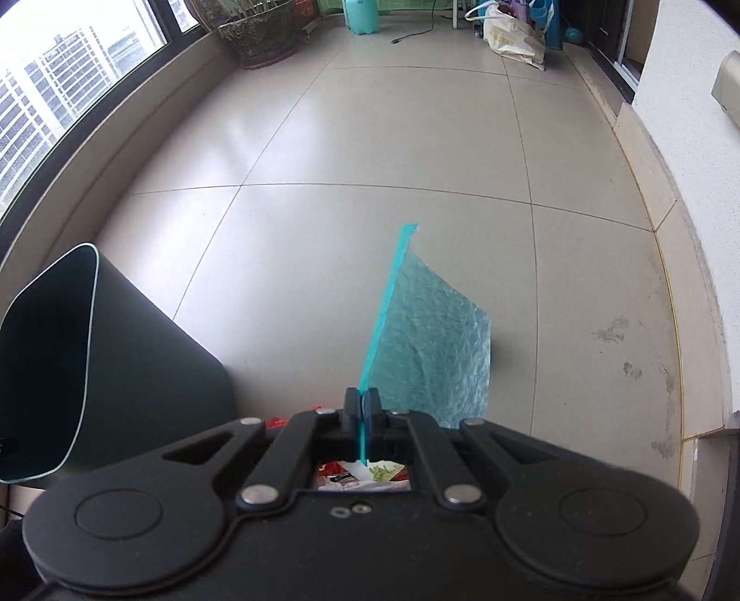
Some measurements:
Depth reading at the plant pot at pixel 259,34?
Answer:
approximately 0.919 metres
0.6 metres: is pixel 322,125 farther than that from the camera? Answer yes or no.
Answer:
yes
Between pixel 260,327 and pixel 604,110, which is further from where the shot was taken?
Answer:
pixel 604,110
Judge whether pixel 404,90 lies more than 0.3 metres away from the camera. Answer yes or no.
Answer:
yes
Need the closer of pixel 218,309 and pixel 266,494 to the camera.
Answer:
pixel 266,494
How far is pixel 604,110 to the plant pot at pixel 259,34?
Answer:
approximately 1.193 metres
